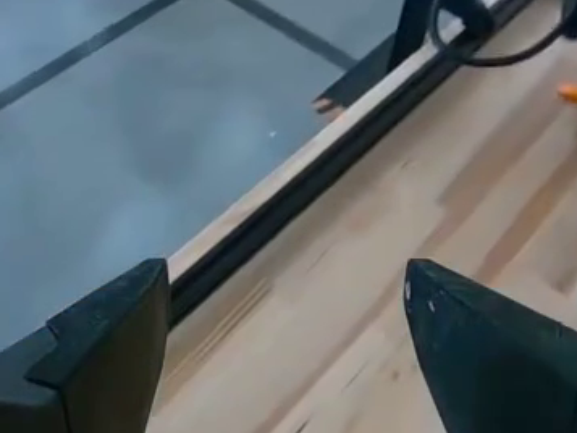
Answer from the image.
Depth of pixel x=335, y=41 from the viewer, in cm? Tell me briefly.

181.8 centimetres from the camera.

Depth to pixel x=543, y=194, please. (Unit: cm) Tell me briefly.

Depth: 43.6 centimetres.

Work out how far pixel x=125, y=215 is from the camera's viewpoint. (Unit: cm) Answer in a sentence.

That's 143.2 centimetres.

Pixel x=530, y=81 or pixel x=147, y=256, which one's closer? Answer in a sentence.

Pretty sure it's pixel x=530, y=81.

whats closer to the camera pixel x=443, y=398 or pixel x=298, y=215
Answer in a sentence.

Pretty sure it's pixel x=443, y=398.

Work out how far pixel x=147, y=256 is from pixel x=125, y=215. (Unit: cm) Tell me briefly.

Somewhere around 15.0 centimetres.

I need the actual distance from pixel x=530, y=81 to pixel x=543, y=194, not the on-screen one. (Unit: cm) Tell me briefly.

Close to 13.0 centimetres.

